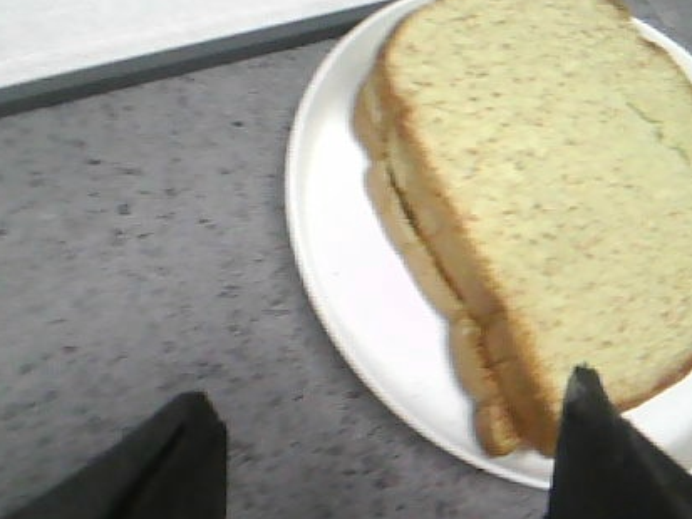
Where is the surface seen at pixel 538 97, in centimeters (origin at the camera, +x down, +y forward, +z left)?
(-5.1, 25.8, -6.1)

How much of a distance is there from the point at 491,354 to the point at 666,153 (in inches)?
3.70

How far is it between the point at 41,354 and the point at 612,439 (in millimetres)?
172

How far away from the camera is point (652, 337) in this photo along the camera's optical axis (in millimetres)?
233

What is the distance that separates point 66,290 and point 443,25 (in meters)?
0.139

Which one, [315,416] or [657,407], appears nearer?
[315,416]

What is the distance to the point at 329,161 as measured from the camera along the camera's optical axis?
0.266 m

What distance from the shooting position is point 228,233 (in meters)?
0.256

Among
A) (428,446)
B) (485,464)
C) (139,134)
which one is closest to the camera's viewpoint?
(485,464)

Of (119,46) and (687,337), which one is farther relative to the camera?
(119,46)

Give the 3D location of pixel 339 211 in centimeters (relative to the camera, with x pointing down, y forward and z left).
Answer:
(-1.5, 26.2, 0.2)

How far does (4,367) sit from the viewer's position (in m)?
0.226

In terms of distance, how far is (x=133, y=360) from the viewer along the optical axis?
234mm

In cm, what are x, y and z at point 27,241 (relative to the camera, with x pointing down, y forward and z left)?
(-0.5, 24.2, 8.9)

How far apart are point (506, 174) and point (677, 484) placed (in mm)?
163

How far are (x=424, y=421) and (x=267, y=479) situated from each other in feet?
0.151

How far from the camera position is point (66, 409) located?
0.737 ft

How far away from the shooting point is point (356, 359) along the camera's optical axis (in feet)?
0.754

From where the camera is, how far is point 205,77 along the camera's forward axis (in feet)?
0.915

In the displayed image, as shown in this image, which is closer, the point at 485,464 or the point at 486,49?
the point at 485,464

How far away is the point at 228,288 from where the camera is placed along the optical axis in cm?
24.8

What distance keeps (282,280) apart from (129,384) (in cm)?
5.3

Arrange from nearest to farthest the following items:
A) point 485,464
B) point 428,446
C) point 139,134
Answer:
point 485,464, point 428,446, point 139,134
